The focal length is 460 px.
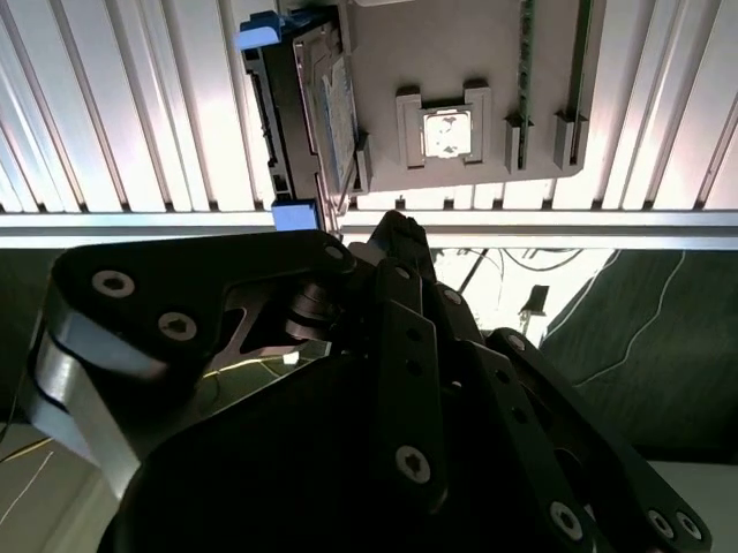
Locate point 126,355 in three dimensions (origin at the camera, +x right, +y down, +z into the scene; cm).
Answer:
(-3.7, 1.2, 6.9)

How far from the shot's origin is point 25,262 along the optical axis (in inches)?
56.84

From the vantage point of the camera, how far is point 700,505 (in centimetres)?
164.7

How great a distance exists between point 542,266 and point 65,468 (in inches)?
73.79

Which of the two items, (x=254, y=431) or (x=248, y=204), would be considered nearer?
(x=254, y=431)

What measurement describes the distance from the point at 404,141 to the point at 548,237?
0.502 feet

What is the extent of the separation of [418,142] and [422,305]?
9.39 inches

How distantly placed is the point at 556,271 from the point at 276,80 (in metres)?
1.341

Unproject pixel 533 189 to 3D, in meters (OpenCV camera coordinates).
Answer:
(0.134, -0.068, 0.366)

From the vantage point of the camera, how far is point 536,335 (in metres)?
1.433

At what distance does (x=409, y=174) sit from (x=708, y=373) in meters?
1.699

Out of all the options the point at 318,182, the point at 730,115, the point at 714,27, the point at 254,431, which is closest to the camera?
the point at 254,431

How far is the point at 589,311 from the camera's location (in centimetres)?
144.4

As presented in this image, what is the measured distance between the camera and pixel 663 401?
1.625 m

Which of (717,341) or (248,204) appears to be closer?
(248,204)

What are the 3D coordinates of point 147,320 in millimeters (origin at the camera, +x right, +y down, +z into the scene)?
(-35, 7, 72)

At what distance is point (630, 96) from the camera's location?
1.059 feet

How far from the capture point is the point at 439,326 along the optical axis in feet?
0.365

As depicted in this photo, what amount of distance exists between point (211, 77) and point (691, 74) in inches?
13.38

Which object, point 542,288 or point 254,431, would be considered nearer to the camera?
point 254,431

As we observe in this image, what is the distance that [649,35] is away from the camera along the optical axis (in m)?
0.301

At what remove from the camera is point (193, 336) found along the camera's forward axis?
0.074m

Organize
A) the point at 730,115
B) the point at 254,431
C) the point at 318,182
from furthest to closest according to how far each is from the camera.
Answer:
the point at 730,115 → the point at 318,182 → the point at 254,431
